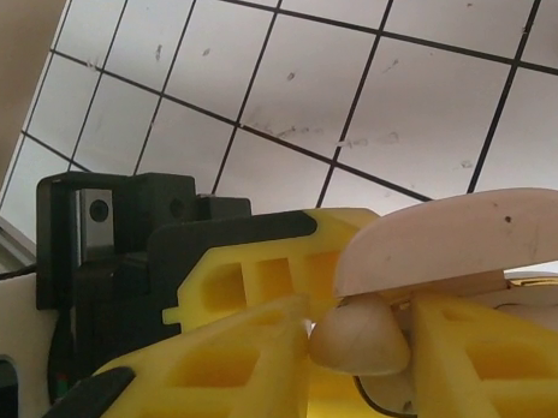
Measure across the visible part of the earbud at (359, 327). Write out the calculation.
Actual span ≈ 1.4 cm
Edges: (359, 297), (359, 376)
Span in pixels = 376 − 297 = 79 px
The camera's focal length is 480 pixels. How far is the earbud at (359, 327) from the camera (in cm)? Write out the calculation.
Depth = focal length × actual span ÷ span in pixels = 480 × 1.4 ÷ 79 = 8.5 cm
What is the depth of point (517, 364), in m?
0.071
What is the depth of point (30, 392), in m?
0.112
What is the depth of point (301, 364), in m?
0.077
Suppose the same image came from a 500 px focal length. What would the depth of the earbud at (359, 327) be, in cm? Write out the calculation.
Depth = focal length × actual span ÷ span in pixels = 500 × 1.4 ÷ 79 = 8.9 cm
